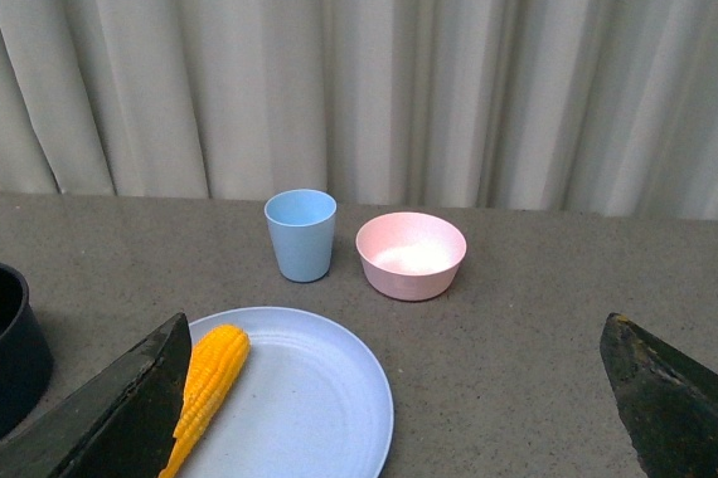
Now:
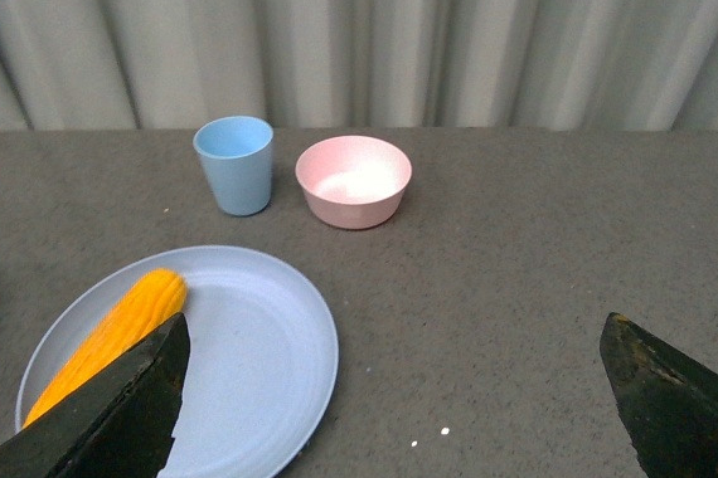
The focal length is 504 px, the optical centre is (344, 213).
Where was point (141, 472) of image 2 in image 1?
on the gripper
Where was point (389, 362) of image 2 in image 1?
[443, 433]
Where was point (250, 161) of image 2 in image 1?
[314, 230]
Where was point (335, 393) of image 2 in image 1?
[389, 459]
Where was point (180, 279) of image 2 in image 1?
[244, 336]
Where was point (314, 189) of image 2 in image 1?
[372, 259]
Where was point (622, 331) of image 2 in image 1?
on the gripper
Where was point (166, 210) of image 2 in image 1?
[232, 273]
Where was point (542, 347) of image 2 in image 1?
[600, 430]
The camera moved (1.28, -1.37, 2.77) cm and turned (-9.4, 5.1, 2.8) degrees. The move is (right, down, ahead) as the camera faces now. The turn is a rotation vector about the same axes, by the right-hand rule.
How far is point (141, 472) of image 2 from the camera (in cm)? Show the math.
Match in image 1: it moves with the camera, so can't triangulate
Depth by eye ≈ 8.1 cm
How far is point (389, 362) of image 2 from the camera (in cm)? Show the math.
Match in image 1: (443, 433)
Lens distortion: small
With the camera's turn undone = (443, 433) rotated by (9.4, -5.1, -2.8) degrees = (401, 335)
Shift in y = 335 - 362 = -27 px
Pixels from centre = 335 - 213 = 122 px
Depth = (focal length · move down - pixels from centre · move ahead) / shift = (504 · (-1.37) - 122 · 2.77) / (-27) = (-690.48 - 337.94) / (-27) = -1028.42 / (-27) = 38.1 cm
